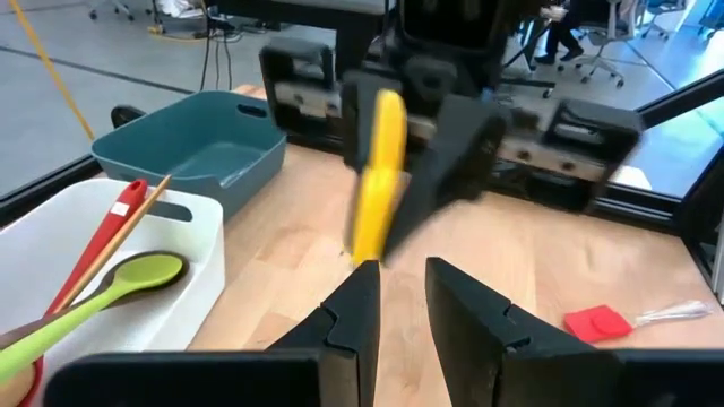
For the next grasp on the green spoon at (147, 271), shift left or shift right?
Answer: Left
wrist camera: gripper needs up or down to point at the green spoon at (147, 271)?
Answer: Down
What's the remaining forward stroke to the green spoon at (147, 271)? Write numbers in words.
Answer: Seventeen centimetres
